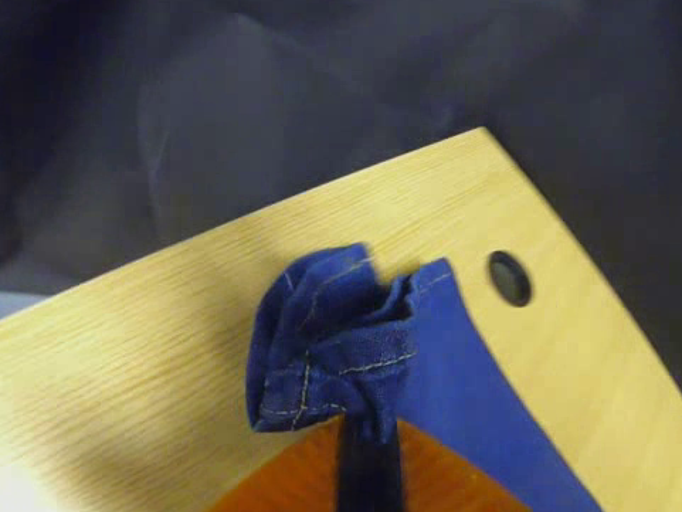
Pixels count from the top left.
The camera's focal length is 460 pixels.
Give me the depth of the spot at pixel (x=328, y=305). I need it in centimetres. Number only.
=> 18.6
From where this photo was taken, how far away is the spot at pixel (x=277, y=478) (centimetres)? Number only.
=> 10.5
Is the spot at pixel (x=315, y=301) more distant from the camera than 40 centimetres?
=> nope
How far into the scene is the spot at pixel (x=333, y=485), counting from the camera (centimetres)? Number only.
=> 10.2
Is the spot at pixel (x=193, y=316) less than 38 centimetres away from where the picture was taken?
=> yep
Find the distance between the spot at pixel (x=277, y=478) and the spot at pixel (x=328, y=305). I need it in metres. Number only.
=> 0.093
